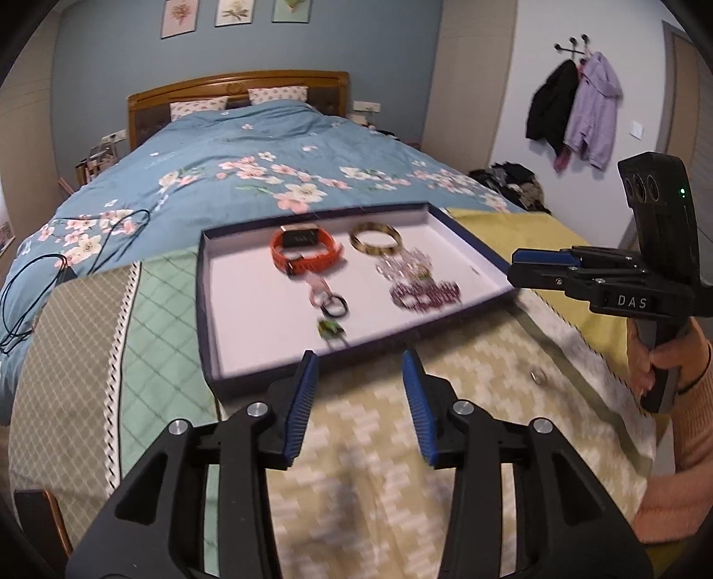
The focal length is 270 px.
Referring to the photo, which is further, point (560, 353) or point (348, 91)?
point (348, 91)

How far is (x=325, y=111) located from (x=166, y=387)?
2254mm

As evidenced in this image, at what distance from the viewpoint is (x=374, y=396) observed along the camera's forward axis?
176mm

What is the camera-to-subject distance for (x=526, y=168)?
1.512 metres

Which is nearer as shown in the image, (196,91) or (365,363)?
(365,363)

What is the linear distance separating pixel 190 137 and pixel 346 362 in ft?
5.142

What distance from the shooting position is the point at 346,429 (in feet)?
0.509

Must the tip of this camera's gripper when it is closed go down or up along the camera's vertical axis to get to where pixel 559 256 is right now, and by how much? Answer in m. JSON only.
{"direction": "up", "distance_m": 0.059}

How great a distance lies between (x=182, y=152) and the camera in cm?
76.0

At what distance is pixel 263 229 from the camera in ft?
0.940

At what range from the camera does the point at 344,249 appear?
0.997 ft

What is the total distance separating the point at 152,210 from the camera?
0.511m

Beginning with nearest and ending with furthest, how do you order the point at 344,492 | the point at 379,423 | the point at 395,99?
1. the point at 344,492
2. the point at 379,423
3. the point at 395,99

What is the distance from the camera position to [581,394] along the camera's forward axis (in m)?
0.177

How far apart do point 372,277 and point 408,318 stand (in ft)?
0.199

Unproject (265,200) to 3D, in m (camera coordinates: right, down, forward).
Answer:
(-0.183, -0.168, 0.494)

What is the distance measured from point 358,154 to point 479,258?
89.7 centimetres

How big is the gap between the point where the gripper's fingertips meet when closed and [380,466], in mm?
73

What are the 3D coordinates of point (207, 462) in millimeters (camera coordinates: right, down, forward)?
(-46, 53, 61)

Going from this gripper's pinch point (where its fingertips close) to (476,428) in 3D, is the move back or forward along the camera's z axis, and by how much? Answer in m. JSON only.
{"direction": "back", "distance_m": 0.066}

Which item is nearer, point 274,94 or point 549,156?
point 549,156

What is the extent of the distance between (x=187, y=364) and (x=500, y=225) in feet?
1.558

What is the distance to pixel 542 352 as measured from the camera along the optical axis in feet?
0.710

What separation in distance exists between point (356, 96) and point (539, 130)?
153.7 cm

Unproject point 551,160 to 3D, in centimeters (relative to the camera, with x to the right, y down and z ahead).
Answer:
(123.7, -81.8, 131.4)

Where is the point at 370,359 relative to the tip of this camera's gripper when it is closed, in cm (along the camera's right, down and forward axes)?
(0.8, 1.7, 6.3)

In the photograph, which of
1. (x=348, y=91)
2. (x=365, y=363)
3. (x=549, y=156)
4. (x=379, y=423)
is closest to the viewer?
(x=379, y=423)
